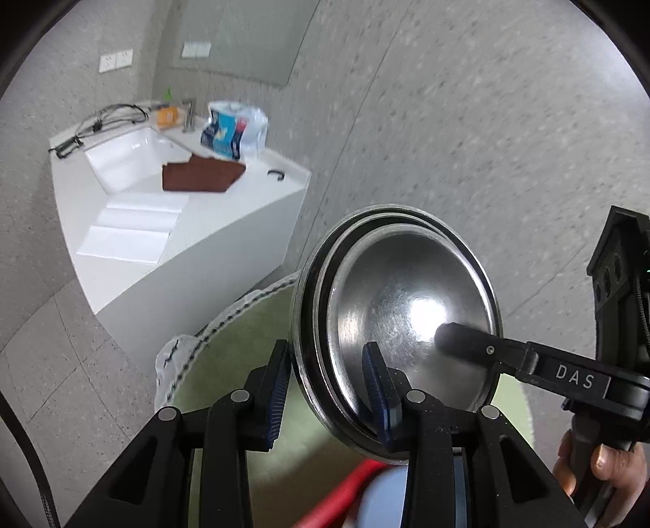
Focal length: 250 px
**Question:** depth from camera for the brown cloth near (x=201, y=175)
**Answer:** Roughly 58.8 cm

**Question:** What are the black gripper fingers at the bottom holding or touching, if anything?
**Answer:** The gripper fingers are at the stacked metal bowls, with one in front of them and one by their left edge, but a firm grip isn't clear.

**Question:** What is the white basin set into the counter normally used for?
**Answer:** It is a sink, normally used for washing hands or rinsing things with water.

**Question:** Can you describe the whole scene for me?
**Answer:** A wide-angle view looks down on a room with speckled grey surfaces, where a white counter with a sink holds a brown cloth, a plastic package and some cables. Nearer the camera, shiny metal bowls sit above a round surface with a green cover and a pale, decorated edge. Black gripper fingers reach in from the bottom, and a hand holds a black device at the right.

